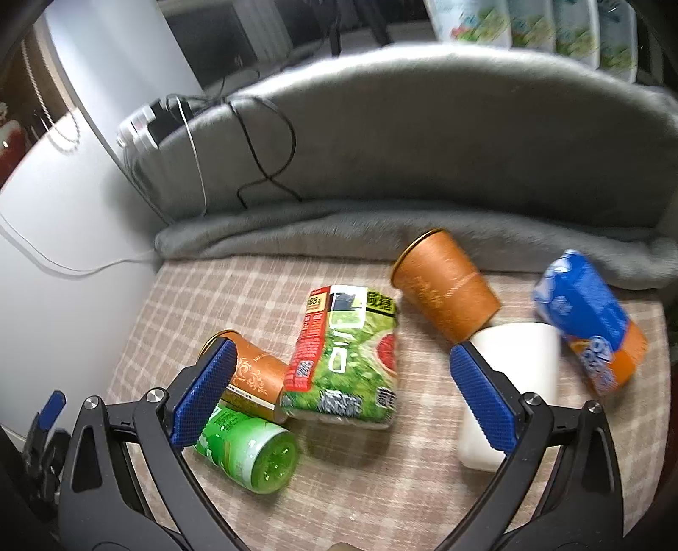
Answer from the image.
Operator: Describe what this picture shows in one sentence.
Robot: A gripper with blue pads reaches over a checked cloth surface holding orange-brown cups, a green bottle or can, a white cylindrical object and colourful packages, with grey fabric behind them.
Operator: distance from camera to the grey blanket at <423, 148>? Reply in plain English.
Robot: Roughly 0.207 m from the viewpoint.
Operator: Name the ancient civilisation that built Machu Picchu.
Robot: The Inca civilisation built Machu Picchu.
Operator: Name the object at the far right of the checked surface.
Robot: It is a blue and orange printed package.
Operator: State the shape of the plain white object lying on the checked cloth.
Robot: Roughly cylindrical
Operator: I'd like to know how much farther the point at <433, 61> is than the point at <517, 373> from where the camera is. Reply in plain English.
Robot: My estimate is 0.024 m.
